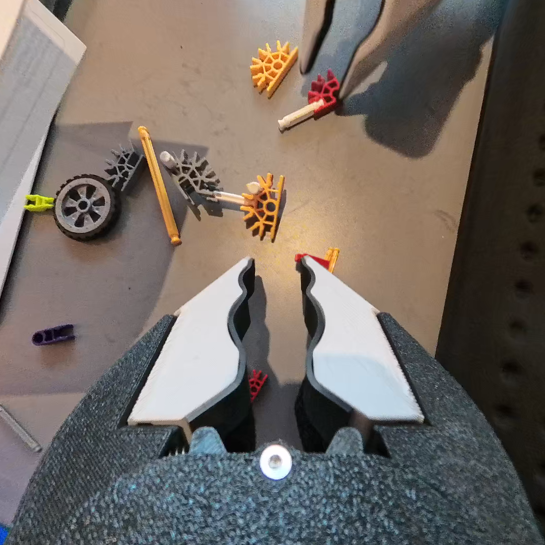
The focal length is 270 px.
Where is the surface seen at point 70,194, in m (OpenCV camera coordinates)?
(-0.138, -0.053, 0.196)

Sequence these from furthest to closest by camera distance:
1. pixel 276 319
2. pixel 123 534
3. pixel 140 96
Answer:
1. pixel 140 96
2. pixel 276 319
3. pixel 123 534

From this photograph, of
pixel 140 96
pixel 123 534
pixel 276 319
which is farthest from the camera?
pixel 140 96

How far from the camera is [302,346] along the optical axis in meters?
0.17

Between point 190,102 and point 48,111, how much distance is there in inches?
3.39

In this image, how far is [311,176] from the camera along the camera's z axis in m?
0.19

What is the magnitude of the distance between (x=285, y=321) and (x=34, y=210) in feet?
0.62

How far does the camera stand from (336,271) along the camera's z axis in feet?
0.57

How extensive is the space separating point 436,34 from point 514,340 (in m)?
0.21

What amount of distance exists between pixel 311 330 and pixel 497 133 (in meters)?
0.17

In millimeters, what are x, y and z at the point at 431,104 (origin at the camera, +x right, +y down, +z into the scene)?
(107, -112, 186)

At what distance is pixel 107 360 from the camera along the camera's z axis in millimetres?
176

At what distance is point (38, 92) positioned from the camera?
149mm

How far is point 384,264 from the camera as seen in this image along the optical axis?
0.17m

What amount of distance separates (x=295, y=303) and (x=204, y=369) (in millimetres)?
104

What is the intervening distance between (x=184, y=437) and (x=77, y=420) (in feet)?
0.09

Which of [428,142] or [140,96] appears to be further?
[140,96]

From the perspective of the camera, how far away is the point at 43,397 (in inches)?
6.91

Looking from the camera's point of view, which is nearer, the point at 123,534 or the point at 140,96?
the point at 123,534

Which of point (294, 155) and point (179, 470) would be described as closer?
point (179, 470)

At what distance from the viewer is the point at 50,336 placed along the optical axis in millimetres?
180

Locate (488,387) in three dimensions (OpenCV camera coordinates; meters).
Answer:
(0.112, 0.060, 0.132)

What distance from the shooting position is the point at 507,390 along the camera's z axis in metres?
0.13
